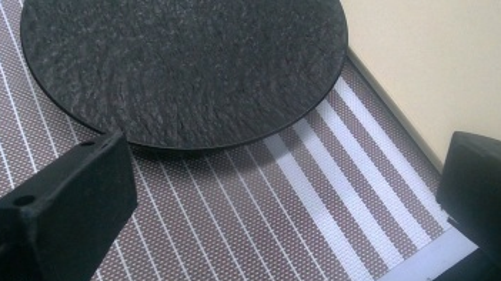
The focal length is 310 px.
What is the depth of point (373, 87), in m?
0.228
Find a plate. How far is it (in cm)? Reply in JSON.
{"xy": [180, 64], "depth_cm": 20.7}
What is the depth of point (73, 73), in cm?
18.7
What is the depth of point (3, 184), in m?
0.168
